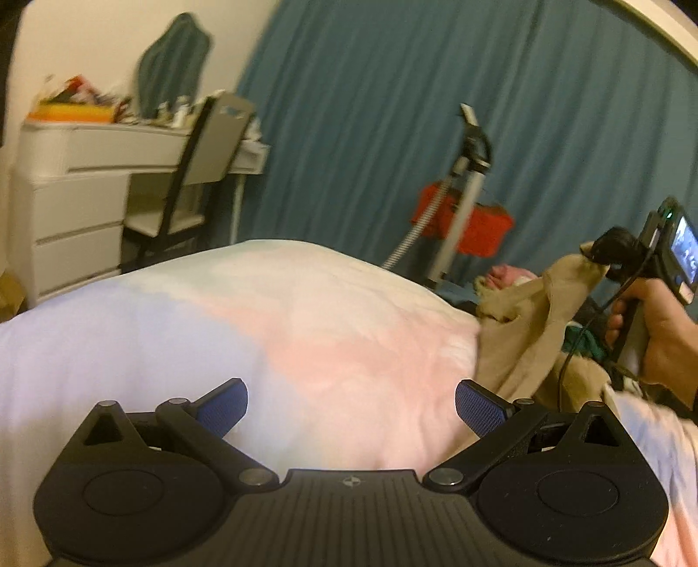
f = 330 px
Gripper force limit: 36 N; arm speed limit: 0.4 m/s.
Distance to the surface at 332,194 exceeds distance to the pale bedspread at 271,323 by how much?
Answer: 123.7 cm
Which of these is closer to the viewer: the surface at 552,85 or the surface at 408,421?
Answer: the surface at 408,421
Which is closest to the camera between the surface at 448,37 and the surface at 151,385?
Answer: the surface at 151,385
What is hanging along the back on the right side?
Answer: It is a long blue curtain.
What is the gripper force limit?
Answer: 36 N
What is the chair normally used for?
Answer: Sitting on.
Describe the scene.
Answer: A robot gripper is in front of a bed with a soft multicolored cover, where a beige cloth is being lifted by another handheld device on the right. Behind the bed are a white dressing table with a mirror, a chair and a long curtain. An upright pole with a hose and something red stand near the curtain.
